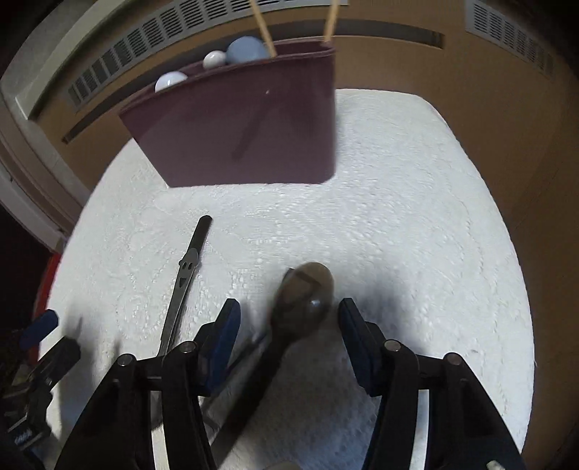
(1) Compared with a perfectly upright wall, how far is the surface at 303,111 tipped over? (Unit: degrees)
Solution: 0°
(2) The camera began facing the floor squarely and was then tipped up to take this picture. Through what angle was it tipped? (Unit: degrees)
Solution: 34°
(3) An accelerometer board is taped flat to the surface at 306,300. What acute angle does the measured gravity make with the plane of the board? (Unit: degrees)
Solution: 88°
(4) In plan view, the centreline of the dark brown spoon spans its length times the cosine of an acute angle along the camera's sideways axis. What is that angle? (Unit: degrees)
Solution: 65°
